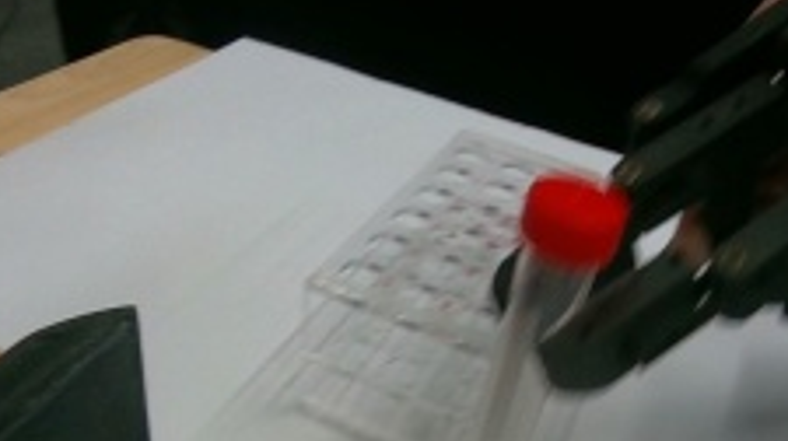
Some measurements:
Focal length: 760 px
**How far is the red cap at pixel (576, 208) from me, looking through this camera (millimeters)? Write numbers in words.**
one hundred fifty-six millimetres

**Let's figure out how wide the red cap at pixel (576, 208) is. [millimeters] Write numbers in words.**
twenty-two millimetres

